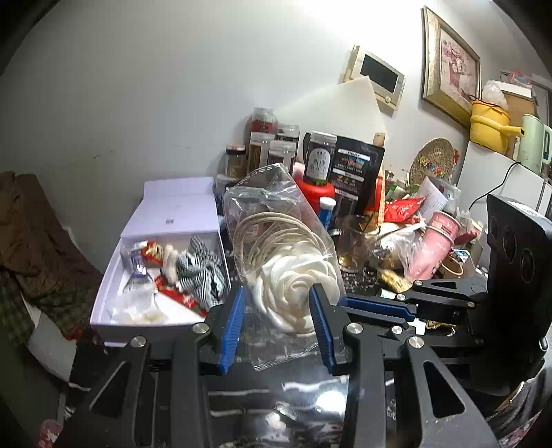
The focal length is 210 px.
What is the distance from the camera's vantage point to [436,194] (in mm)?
453

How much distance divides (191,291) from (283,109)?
0.53m

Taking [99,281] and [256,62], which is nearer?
[256,62]

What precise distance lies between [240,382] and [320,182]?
41.2cm

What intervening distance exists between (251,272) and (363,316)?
78 mm

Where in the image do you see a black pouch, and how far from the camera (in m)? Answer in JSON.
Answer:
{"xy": [359, 172], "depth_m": 0.471}

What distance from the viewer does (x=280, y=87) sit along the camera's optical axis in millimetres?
511

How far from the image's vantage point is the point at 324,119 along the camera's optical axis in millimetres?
560

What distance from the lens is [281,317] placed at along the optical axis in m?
0.12

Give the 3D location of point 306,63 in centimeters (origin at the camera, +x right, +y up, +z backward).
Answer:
(9.5, 50.4, -47.7)

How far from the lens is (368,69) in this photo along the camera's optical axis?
0.48 meters

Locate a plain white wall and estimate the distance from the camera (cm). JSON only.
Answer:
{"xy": [155, 86], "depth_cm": 43.1}

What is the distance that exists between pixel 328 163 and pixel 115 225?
0.75 meters

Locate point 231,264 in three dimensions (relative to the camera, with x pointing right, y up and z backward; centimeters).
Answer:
(-9.3, -6.7, -43.9)

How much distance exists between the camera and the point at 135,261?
1.058ft

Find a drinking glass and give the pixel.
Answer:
[355, 245]

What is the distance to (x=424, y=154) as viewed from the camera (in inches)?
20.45

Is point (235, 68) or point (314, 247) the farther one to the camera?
point (235, 68)

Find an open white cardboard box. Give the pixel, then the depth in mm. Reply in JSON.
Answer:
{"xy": [104, 310], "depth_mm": 236}

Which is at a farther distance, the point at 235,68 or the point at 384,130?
the point at 384,130

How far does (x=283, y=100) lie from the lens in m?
0.53

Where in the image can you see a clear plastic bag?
(273, 207)
